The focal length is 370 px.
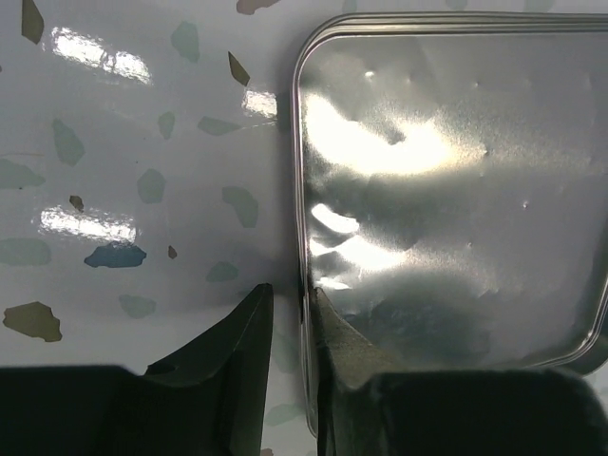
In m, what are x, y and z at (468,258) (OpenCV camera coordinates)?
(0.074, 0.013, 0.171)

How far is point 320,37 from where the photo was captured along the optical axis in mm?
120

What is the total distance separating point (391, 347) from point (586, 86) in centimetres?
14.2

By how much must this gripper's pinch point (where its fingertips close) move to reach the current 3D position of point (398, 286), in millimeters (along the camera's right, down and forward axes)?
(48, 0, 18)

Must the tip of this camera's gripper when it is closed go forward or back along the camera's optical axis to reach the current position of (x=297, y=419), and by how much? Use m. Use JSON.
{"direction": "forward", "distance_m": 0.033}

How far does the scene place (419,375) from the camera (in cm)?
3.3

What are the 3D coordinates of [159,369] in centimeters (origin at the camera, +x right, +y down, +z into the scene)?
(-2.9, 2.6, 7.0)

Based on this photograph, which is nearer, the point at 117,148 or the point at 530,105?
the point at 117,148

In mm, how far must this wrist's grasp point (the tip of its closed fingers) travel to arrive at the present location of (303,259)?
14

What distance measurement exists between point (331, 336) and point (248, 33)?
94 millimetres

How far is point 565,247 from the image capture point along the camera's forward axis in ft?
0.606

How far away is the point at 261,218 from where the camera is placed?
0.138 metres

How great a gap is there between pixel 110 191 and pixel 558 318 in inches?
9.00

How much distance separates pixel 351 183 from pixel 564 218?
11.4 cm

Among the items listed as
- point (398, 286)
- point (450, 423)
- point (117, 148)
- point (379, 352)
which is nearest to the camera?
point (450, 423)

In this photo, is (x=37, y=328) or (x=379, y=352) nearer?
(x=379, y=352)

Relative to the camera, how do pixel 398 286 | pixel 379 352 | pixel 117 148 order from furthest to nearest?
1. pixel 398 286
2. pixel 117 148
3. pixel 379 352

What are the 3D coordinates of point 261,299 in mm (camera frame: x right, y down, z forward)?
(-16, 22, 122)

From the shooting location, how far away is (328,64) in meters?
0.124

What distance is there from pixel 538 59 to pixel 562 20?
0.015 meters

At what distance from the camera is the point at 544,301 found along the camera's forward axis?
196 millimetres

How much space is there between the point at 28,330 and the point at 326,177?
12.1 centimetres

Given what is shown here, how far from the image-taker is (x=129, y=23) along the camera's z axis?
106 mm

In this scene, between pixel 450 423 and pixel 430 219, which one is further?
pixel 430 219

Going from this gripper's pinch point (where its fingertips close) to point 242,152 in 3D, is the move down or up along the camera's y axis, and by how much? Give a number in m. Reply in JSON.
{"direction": "up", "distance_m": 0.052}

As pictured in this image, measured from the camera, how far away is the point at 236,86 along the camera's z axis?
12.0cm

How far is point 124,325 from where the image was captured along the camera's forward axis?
0.458ft
